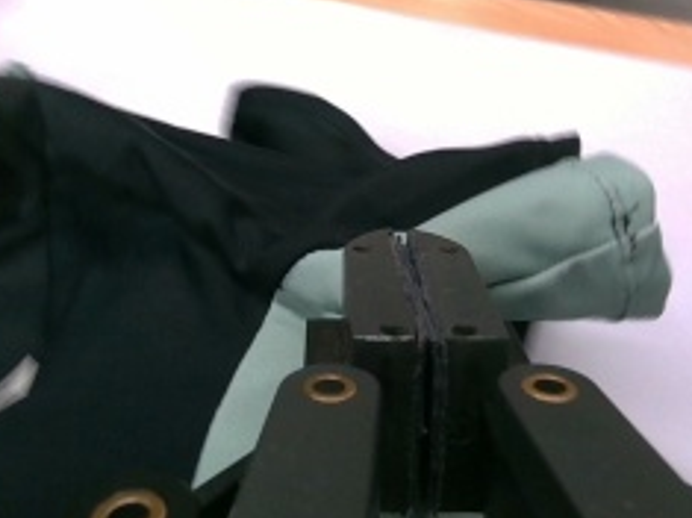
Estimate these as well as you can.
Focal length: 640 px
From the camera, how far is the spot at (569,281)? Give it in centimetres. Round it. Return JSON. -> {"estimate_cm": 15}
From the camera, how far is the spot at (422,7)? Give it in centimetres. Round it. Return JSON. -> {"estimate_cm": 45}
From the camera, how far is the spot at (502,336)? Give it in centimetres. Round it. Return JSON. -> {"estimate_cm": 8}
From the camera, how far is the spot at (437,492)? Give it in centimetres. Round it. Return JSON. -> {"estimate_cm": 8}
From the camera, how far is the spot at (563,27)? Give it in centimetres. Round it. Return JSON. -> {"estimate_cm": 43}
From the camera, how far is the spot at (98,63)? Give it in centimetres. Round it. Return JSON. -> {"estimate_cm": 37}
